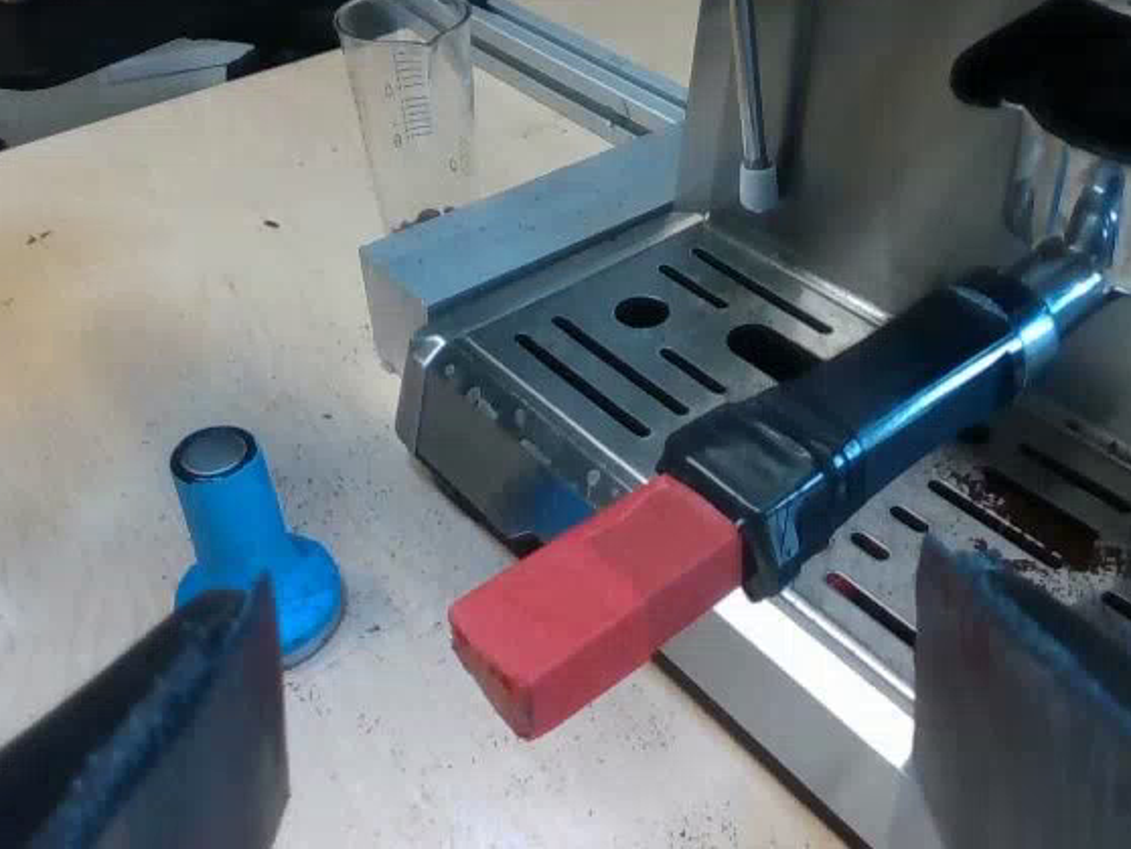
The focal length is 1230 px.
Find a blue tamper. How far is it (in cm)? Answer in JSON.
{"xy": [246, 546], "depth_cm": 36.0}
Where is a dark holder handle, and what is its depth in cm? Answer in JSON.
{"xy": [892, 383], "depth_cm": 22.7}
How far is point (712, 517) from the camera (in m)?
0.210
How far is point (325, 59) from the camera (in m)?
0.722
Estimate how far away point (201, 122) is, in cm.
66.6
